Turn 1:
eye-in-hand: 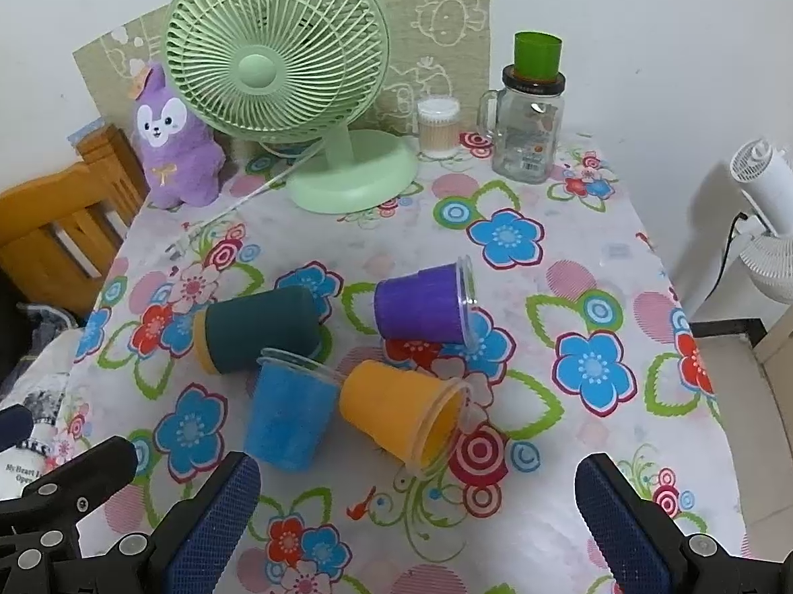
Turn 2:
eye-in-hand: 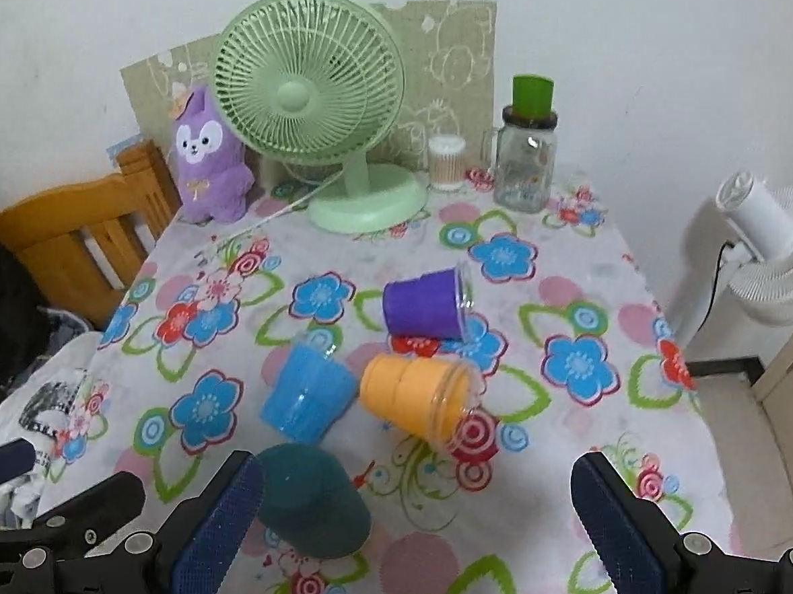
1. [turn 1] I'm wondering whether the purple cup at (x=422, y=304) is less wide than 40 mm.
No
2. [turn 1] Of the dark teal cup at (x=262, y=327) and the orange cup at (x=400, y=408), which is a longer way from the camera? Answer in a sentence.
Given the dark teal cup at (x=262, y=327) and the orange cup at (x=400, y=408), the farther one from the lens is the dark teal cup.
